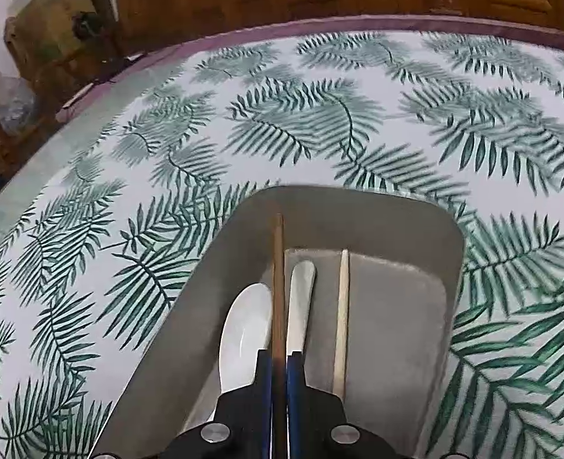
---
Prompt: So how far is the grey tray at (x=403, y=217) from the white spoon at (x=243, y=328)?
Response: about 102 millimeters

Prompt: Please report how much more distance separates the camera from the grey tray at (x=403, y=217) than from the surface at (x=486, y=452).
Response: about 56 millimeters

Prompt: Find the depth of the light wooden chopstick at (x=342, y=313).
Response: about 190 millimeters

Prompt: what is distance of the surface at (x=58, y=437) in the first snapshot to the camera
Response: about 181 millimeters

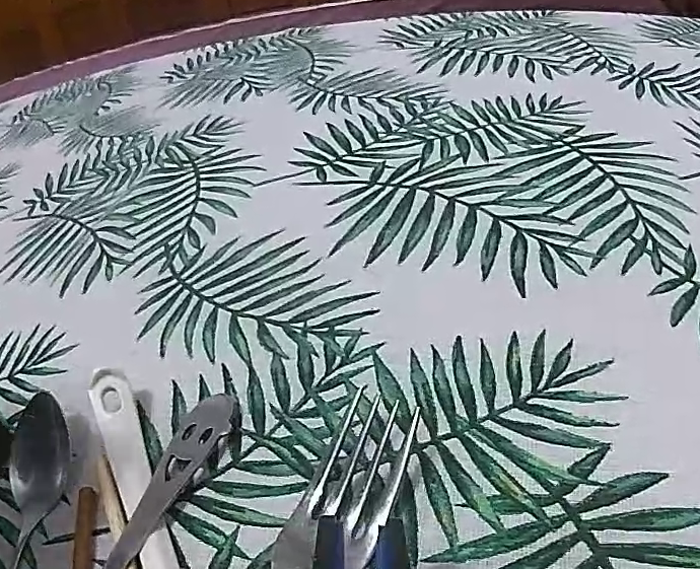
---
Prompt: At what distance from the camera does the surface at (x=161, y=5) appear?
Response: about 1256 millimeters

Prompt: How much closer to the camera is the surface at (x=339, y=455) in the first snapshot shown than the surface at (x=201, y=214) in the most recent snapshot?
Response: 245 millimeters

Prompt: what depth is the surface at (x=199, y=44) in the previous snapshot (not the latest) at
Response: about 1291 millimeters

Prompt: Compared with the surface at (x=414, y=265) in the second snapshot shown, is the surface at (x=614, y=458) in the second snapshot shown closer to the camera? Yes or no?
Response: yes

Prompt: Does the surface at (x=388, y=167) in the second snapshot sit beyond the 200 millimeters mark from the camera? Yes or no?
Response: yes

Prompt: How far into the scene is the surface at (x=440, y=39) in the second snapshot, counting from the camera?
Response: about 467 millimeters

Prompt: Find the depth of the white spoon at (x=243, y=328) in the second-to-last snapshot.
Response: about 183 millimeters

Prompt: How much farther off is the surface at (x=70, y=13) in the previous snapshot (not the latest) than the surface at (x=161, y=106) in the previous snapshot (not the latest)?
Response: about 816 millimeters

